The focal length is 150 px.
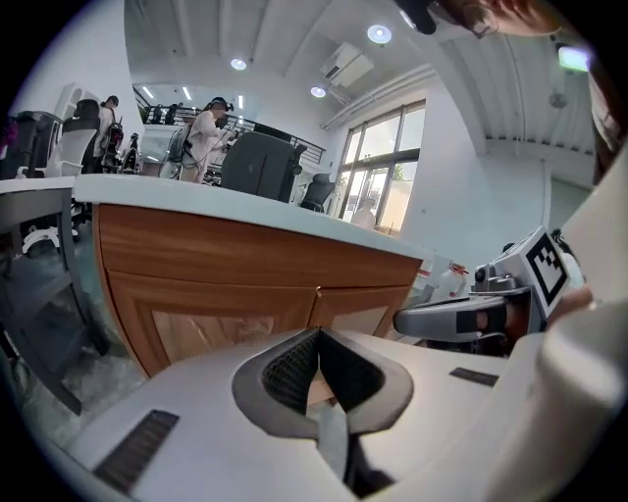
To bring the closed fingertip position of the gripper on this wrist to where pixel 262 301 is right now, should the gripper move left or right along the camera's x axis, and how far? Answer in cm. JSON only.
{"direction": "left", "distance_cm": 7.5}

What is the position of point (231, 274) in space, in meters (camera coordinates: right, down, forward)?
(-0.092, 0.024, 0.149)

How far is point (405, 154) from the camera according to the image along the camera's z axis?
285.1 centimetres

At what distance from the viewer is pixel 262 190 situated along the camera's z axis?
0.74 metres

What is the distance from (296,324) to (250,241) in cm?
14.4

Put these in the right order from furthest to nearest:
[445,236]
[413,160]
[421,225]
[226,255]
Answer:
1. [413,160]
2. [421,225]
3. [445,236]
4. [226,255]

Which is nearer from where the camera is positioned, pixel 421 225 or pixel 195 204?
pixel 195 204

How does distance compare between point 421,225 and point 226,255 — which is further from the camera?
point 421,225

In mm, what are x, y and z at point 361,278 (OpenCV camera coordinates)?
(79, 46, 245)

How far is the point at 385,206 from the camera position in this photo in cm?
341.8

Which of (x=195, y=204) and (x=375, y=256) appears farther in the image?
(x=375, y=256)

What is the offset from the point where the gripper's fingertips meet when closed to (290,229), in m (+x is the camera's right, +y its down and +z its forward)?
(-0.033, -0.076, 0.037)

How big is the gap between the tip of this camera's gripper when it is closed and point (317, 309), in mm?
114

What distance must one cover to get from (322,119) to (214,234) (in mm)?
7731

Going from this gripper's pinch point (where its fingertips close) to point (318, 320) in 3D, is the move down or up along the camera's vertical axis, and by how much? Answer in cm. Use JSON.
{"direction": "down", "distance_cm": 5.7}

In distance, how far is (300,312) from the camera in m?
0.21

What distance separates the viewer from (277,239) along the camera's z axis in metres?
0.16

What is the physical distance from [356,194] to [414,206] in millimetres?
2162

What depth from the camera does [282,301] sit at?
190mm

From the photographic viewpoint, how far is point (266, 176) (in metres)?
0.71

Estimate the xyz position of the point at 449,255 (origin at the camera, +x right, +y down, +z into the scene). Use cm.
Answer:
(214.3, 4.8, 188.1)

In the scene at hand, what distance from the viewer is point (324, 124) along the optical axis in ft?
17.32

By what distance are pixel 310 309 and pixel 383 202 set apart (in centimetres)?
390.0

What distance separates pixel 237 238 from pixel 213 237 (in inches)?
0.96

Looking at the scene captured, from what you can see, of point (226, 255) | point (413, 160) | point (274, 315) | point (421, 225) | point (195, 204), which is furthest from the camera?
point (413, 160)

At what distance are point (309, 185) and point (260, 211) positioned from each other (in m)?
2.25

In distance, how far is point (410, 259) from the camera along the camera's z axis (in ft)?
0.99
